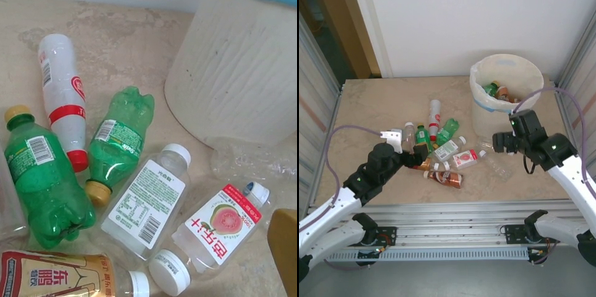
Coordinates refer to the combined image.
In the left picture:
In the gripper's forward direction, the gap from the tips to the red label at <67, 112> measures 25 cm.
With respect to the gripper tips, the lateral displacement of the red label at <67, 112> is 7 cm left.
